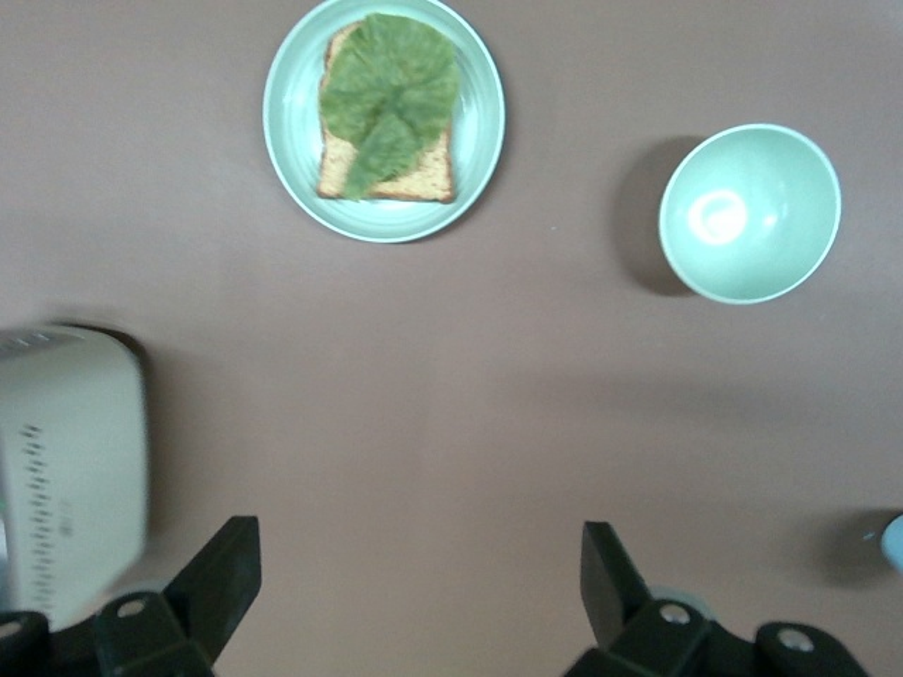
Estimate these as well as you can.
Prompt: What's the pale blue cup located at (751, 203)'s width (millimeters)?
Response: 139

